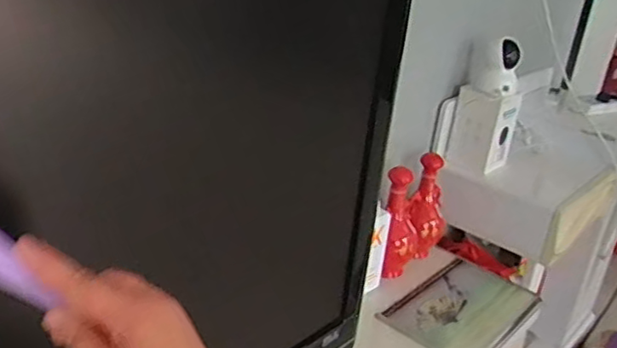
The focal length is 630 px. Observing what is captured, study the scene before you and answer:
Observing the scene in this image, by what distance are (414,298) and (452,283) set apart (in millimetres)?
114

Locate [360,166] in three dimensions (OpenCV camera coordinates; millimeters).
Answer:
(67, -9, 811)

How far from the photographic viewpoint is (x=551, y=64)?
62.73 inches

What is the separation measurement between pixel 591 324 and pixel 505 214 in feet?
2.409

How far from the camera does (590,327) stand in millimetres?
1822

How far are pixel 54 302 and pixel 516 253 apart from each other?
115.4cm

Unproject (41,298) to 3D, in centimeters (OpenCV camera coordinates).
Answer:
(-16.1, 7.5, 38.1)

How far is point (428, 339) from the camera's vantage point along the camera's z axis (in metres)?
1.177

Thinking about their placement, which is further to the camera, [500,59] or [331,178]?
[500,59]

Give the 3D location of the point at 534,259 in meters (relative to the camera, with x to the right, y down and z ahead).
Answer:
(0.482, 0.183, 1.346)

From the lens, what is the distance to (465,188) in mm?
1321

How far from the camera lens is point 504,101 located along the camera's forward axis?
4.297ft

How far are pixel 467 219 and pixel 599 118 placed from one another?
463 mm

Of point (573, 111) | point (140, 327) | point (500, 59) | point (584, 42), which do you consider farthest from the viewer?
point (584, 42)

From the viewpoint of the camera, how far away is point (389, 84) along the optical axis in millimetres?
769

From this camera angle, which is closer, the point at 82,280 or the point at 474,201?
the point at 82,280

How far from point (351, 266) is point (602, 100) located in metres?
1.100

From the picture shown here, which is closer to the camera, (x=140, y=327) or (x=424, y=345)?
(x=140, y=327)

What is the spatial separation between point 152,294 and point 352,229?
0.496 metres

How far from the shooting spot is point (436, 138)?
4.684 feet

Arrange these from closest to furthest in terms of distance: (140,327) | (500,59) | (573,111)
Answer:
(140,327) → (500,59) → (573,111)

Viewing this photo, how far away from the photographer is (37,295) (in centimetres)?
38.1

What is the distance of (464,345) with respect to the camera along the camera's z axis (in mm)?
1214
